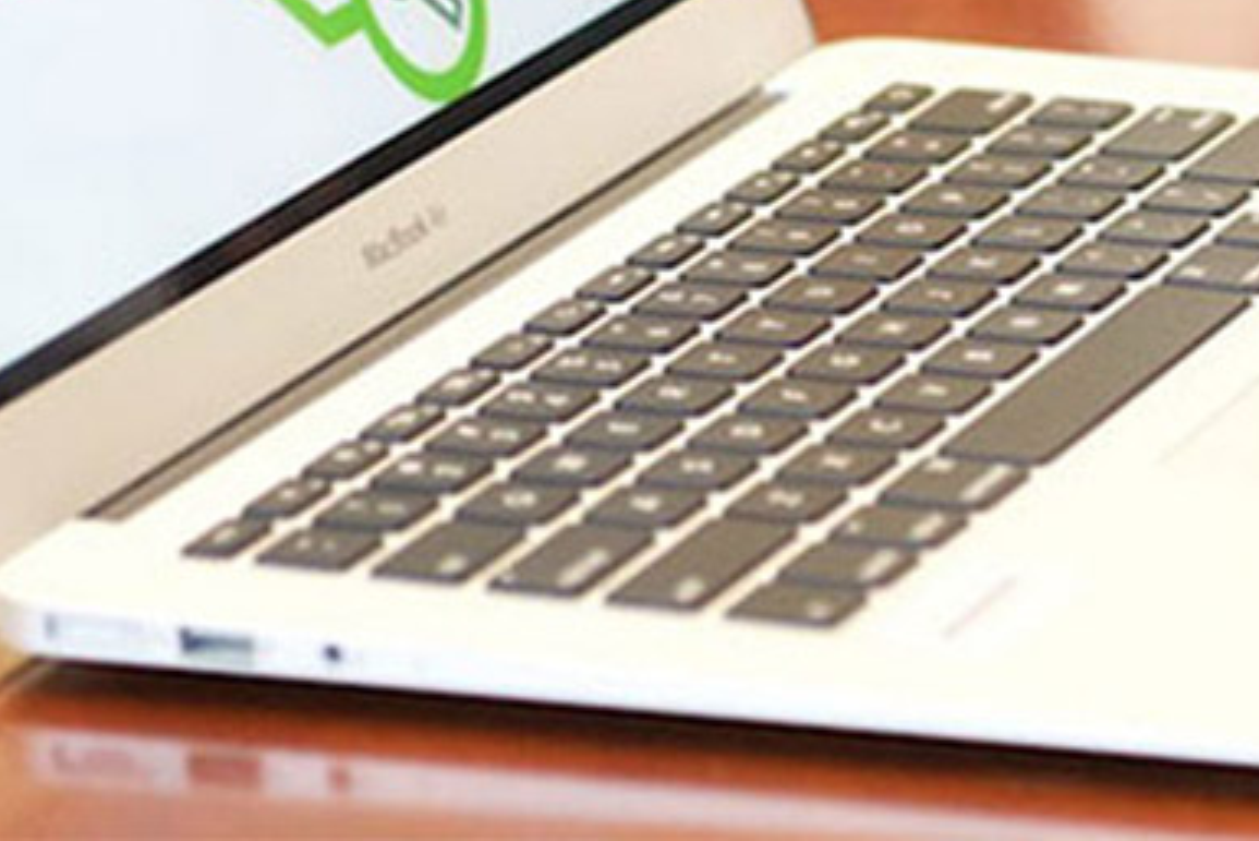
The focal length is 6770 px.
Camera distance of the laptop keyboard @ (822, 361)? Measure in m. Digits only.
1.121
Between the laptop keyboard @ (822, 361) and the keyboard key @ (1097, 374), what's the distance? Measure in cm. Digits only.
4.6
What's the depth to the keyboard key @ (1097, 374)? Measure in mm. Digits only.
1116
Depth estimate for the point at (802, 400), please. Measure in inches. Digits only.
43.4
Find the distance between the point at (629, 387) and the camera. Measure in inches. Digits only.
43.9
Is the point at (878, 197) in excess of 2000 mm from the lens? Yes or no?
no
